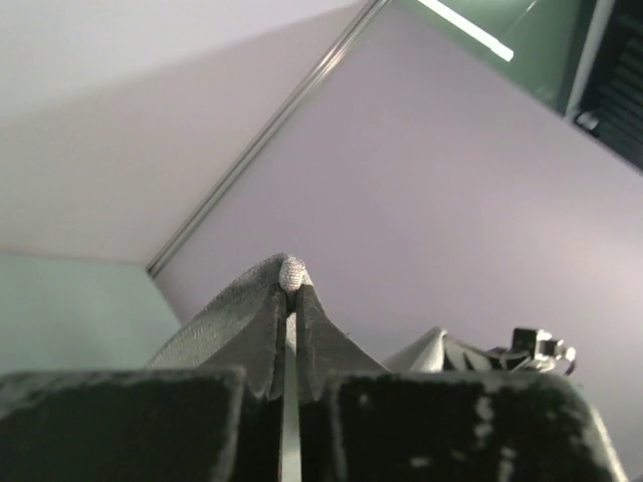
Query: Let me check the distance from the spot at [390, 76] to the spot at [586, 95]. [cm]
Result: Roughly 92.6 cm.
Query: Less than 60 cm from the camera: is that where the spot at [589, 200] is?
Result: Nope.
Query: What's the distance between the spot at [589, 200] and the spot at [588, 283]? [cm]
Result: About 16.7 cm.
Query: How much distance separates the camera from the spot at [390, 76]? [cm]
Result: About 104.7 cm from the camera.
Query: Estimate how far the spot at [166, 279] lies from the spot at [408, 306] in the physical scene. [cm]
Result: My estimate is 67.7 cm.
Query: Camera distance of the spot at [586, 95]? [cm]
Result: The camera is 155.7 cm from the spot at [586, 95].
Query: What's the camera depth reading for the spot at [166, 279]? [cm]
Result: Approximately 120.4 cm.
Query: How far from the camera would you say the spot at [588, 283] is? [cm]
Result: 87.4 cm or so.
